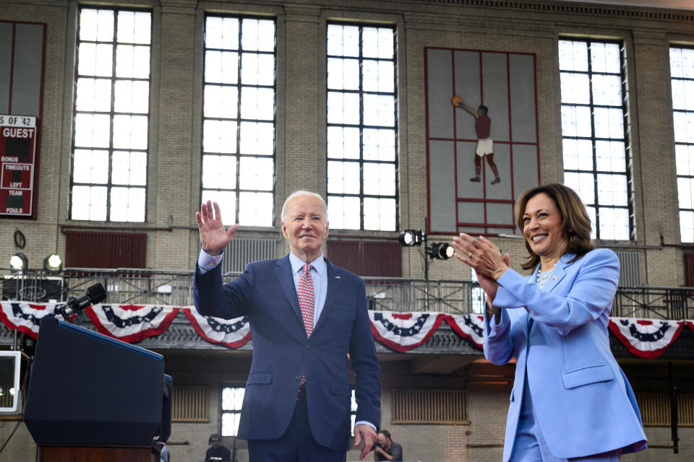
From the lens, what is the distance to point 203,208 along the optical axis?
3396 millimetres

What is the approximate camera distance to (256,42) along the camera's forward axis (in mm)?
21484

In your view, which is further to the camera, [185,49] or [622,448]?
[185,49]

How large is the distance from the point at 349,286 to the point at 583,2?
2080 centimetres

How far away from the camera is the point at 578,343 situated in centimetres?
295

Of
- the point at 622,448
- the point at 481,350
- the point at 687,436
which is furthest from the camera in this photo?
the point at 687,436

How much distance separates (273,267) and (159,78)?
707 inches

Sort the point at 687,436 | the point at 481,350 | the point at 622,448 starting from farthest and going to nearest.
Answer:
the point at 687,436, the point at 481,350, the point at 622,448

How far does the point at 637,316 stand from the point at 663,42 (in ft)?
26.5

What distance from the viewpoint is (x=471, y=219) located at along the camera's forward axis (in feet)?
69.0

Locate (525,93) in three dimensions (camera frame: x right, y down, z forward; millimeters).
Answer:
(4790, -3702, 21922)

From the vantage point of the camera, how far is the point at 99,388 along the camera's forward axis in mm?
3158

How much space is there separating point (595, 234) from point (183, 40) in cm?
1191

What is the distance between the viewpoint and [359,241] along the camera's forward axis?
2052 cm

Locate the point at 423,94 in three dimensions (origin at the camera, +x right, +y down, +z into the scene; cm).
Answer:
(204, -363, 2159)

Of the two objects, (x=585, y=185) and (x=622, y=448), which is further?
(x=585, y=185)

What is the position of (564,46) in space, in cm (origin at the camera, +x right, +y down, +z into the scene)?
(605, -515, 2272)

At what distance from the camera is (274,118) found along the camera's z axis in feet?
69.5

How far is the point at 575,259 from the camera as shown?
10.3 ft

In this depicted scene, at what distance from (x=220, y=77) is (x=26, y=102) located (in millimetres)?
4804

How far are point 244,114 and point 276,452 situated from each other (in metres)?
18.3

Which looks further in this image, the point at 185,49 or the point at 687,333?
the point at 185,49

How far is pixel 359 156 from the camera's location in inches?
839
